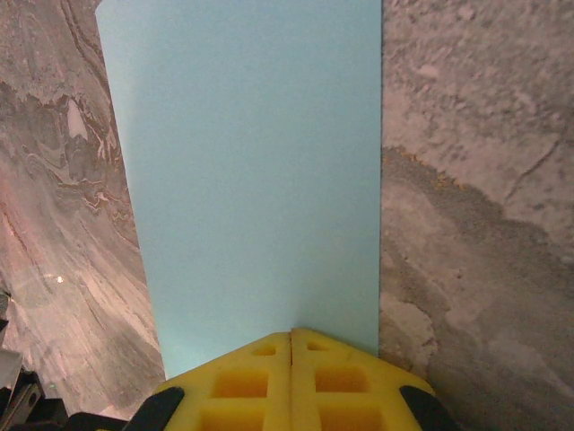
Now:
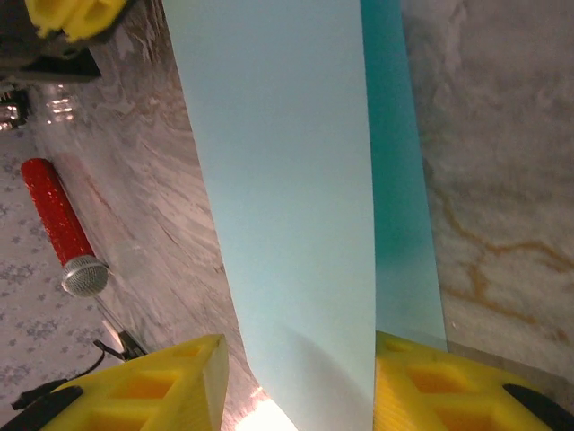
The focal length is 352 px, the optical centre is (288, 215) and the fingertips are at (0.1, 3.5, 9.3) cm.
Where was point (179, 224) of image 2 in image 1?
[110, 314]
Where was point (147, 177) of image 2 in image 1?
[79, 252]
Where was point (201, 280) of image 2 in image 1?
[125, 374]
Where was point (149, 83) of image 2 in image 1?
[100, 179]
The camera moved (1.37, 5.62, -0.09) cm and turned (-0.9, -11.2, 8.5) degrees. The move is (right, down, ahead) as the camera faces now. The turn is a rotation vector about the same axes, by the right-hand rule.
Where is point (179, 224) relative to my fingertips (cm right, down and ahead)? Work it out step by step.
In image 1: (110, 314)
Lens distortion: small
Without the rotation = (110, 314) rotated by (0.9, 11.2, -8.5) degrees = (204, 320)
Disparity in y = 320 - 224 = 96 px
Pixels from centre = 320 - 215 = 105 px
Depth = (focal length · move down - pixels from centre · move ahead) / disparity = (352 · 5.62 - 105 · (-0.09)) / 96 = (1978.24 - (-9.45)) / 96 = 1987.69 / 96 = 20.7 cm
Right of the camera = (x - centre x) · depth / focal length = (179 - 288) · 20.7 / 352 = -6.4 cm
Down from the camera = (y - centre y) · depth / focal length = (224 - 215) · 20.7 / 352 = 0.5 cm
Offset = (right, down, depth) - fingertips = (-6.4, 0.5, 20.7) - (0.1, 3.5, 9.3) = (-6.5, -3.0, 11.4) cm
Between the fingers? no
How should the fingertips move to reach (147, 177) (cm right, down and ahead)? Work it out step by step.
In image 1: (79, 252)
Lens distortion: small
Without the rotation = (79, 252) rotated by (0.9, 11.2, -8.5) degrees = (170, 266)
Disparity in y = 266 - 177 = 89 px
Pixels from centre = 266 - 215 = 51 px
Depth = (focal length · move down - pixels from centre · move ahead) / disparity = (352 · 5.62 - 51 · (-0.09)) / 89 = (1978.24 - (-4.59)) / 89 = 1982.83 / 89 = 22.3 cm
Right of the camera = (x - centre x) · depth / focal length = (147 - 288) · 22.3 / 352 = -8.9 cm
Down from the camera = (y - centre y) · depth / focal length = (177 - 215) · 22.3 / 352 = -2.4 cm
Offset = (right, down, depth) - fingertips = (-8.9, -2.4, 22.3) - (0.1, 3.5, 9.3) = (-9.0, -5.9, 13.0) cm
Between the fingers? no
